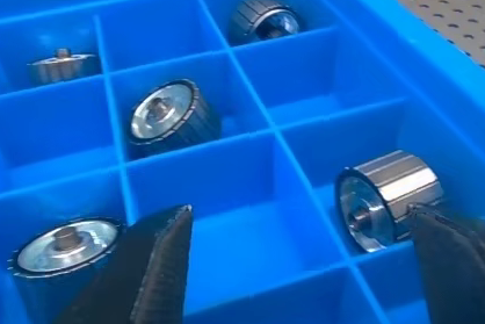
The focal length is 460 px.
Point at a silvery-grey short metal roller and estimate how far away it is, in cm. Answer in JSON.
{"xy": [377, 192], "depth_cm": 13.1}
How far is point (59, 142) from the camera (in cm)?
18.1
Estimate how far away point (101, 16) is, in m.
0.205
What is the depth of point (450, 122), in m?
0.138
